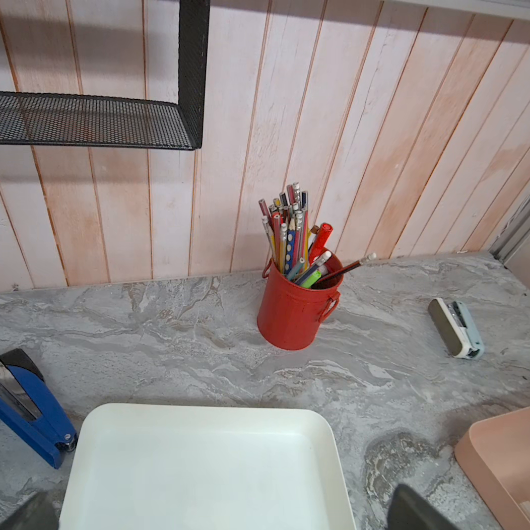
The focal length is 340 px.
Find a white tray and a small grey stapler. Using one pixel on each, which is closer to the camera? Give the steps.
White tray: at (208, 509), depth ~ 33.9 cm
Small grey stapler: at (450, 313), depth ~ 52.9 cm
Comparison: 33.9 < 52.9
Answer: white tray
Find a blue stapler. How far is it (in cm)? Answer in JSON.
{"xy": [37, 418], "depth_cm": 36.1}
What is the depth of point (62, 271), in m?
0.524
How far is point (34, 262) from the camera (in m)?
0.503
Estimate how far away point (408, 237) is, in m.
0.661
